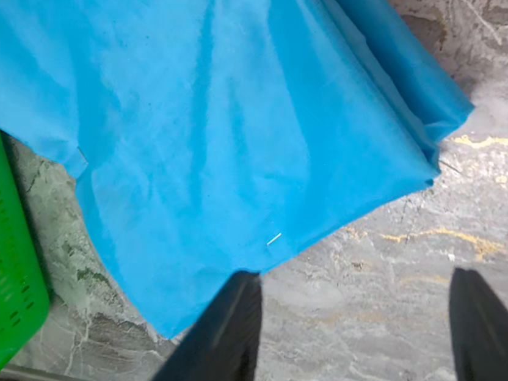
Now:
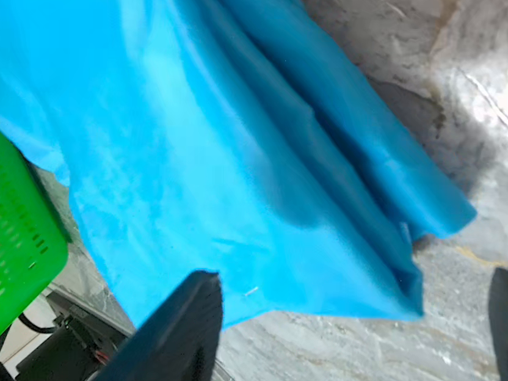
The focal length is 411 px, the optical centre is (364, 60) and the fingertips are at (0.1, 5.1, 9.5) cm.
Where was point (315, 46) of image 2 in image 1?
out of view
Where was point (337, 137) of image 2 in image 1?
[381, 58]
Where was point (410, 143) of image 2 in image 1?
[427, 55]
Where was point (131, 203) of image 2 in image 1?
[174, 156]
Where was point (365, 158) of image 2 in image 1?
[400, 72]
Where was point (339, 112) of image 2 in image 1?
[382, 38]
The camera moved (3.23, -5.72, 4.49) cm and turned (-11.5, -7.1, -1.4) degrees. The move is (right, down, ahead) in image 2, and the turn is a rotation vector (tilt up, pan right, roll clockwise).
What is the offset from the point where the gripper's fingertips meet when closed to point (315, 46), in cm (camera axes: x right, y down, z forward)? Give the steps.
In image 1: out of view, so can't triangulate
Depth by eye ≈ 10.9 cm
Right of the camera = (x - centre x) * depth / focal length = (315 - 364) * 10.9 / 411 = -1.3 cm
Down from the camera = (y - centre y) * depth / focal length = (46 - 60) * 10.9 / 411 = -0.4 cm
From the fingertips = (right, down, depth) - fingertips = (-1.3, -0.4, 10.9) - (0.1, 5.1, 9.5) = (-1.4, -5.5, 1.4) cm
Is that point where the fingertips would close? no
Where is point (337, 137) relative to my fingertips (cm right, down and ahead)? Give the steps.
In image 1: (381, 58)
Lens distortion: small
With the camera's turn undone = (381, 58) rotated by (11.5, 7.1, 1.4) degrees = (435, -25)
Parallax in y = -25 - 137 = -162 px
Pixels from centre = -25 - 60 = -85 px
Depth = (focal length * move down - pixels from centre * move ahead) / parallax = (411 * (-5.72) - (-85) * 4.49) / (-162) = (-2350.92 - (-381.65)) / (-162) = -1969.27 / (-162) = 12.2 cm
Right of the camera ≈ -0.8 cm
Down from the camera ≈ 2.1 cm
From the fingertips = (right, down, depth) - fingertips = (-0.8, 2.1, 12.2) - (0.1, 5.1, 9.5) = (-0.9, -3.0, 2.7) cm
Is that point where the fingertips would close? no
